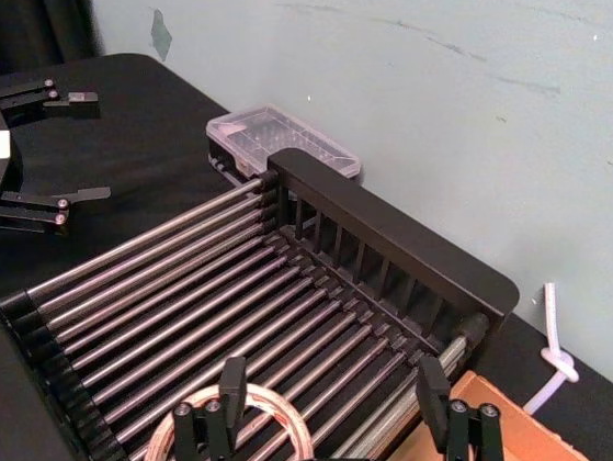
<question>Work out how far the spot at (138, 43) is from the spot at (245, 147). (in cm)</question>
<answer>I'd say 45.4 cm.</answer>
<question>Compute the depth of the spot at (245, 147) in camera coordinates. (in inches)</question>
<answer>Looks like 17.0 in.</answer>
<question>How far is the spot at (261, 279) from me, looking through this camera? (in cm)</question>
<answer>It's about 36.0 cm away.</answer>
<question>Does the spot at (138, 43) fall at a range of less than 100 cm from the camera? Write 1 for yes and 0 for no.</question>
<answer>1</answer>
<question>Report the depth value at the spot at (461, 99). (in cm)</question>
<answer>Roughly 32.4 cm.</answer>
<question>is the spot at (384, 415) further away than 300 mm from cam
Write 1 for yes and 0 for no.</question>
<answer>0</answer>
